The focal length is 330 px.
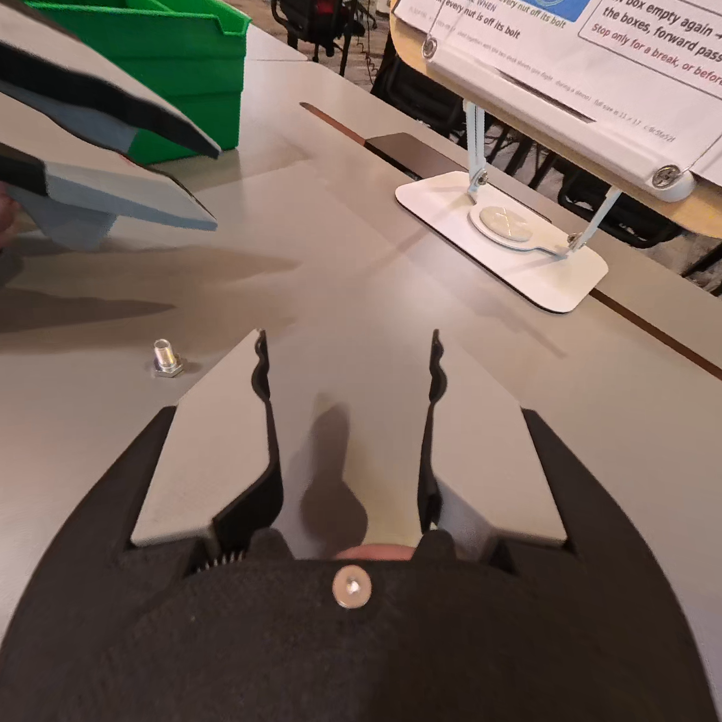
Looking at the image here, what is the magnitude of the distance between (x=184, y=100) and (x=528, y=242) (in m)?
0.359

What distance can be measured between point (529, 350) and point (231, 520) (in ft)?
0.881

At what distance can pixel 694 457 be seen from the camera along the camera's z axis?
0.247m

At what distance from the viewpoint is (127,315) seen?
0.198 metres

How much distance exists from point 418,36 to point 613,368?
32.1 cm

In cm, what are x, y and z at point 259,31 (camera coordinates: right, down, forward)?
(-19.8, -64.0, 63.0)

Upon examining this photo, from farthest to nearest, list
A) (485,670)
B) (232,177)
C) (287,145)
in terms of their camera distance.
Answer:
(287,145) > (232,177) > (485,670)

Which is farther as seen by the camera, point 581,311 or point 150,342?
point 581,311

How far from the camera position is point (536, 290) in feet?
1.053

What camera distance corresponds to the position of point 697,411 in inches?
11.00

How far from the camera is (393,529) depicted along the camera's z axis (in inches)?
6.49

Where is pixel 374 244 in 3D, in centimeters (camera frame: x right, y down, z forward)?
(1.2, -11.0, 30.8)

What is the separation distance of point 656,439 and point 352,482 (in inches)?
9.22

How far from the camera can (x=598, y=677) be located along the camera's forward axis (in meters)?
0.042

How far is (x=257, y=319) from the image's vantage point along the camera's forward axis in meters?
0.221

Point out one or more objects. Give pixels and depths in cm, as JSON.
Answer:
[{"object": "sheet stand", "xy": [504, 242], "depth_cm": 35.3}, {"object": "green bin", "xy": [180, 57], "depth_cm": 25.2}, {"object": "grey table", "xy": [381, 268], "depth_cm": 28.9}]

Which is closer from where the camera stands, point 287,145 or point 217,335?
point 217,335

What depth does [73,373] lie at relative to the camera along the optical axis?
169 millimetres
